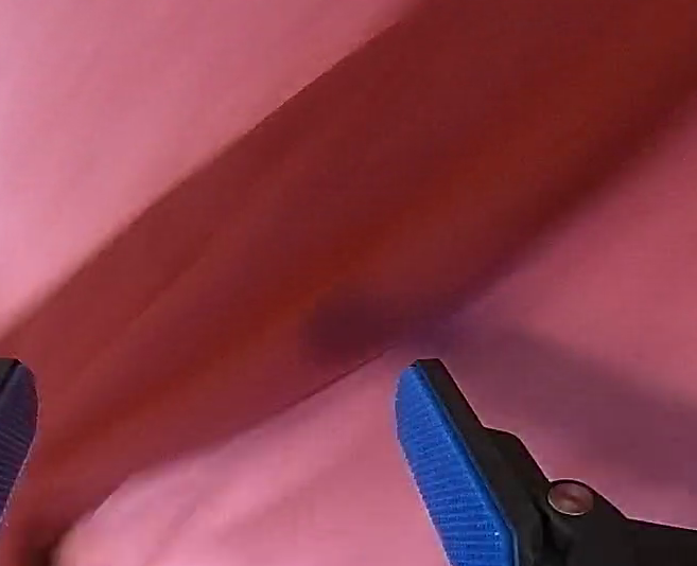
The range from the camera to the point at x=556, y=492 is 82 mm.
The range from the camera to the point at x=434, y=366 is 120 mm.
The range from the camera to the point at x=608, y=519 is 76 mm.
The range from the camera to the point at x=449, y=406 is 106 mm.
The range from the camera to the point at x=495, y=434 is 100 mm.
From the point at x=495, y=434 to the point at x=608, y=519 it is 27 mm.
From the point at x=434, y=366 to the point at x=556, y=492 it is 42 mm.
